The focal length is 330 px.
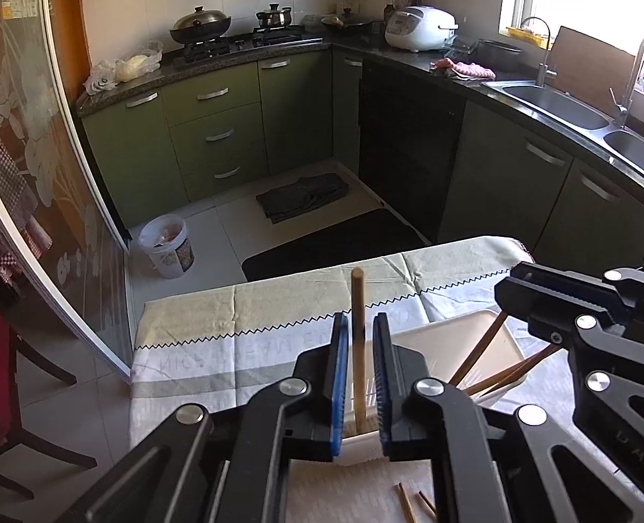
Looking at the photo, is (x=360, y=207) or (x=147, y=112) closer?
(x=147, y=112)

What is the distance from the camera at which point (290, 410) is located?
0.077 meters

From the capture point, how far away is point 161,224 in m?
1.416

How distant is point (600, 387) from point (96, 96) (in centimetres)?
174.9

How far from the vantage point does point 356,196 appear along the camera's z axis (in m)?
1.745

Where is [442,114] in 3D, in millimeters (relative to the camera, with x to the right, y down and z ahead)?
(400, -497, 987)

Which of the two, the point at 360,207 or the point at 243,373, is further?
the point at 360,207

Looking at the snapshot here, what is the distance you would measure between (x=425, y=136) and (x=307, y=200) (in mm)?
781

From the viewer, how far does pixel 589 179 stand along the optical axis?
0.596 metres

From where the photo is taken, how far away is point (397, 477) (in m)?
0.270

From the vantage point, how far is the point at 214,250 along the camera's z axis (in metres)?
1.545

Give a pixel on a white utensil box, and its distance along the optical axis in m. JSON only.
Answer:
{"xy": [448, 337], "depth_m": 0.216}

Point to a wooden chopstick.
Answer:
(358,300)

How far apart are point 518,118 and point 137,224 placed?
1774 millimetres

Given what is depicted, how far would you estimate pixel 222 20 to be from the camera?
4.065 ft

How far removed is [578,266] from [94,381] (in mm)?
1770

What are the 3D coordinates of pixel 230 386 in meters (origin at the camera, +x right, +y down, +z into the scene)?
(-0.108, 0.143, 0.353)

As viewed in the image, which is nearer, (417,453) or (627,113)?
(417,453)

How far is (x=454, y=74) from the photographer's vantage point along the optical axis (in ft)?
2.883
